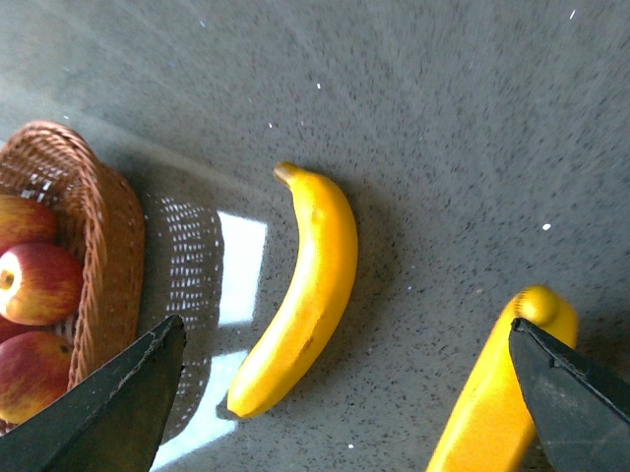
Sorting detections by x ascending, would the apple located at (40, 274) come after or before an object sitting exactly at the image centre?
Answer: before
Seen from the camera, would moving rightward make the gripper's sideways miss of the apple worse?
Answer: yes
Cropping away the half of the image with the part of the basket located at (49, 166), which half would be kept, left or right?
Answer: right
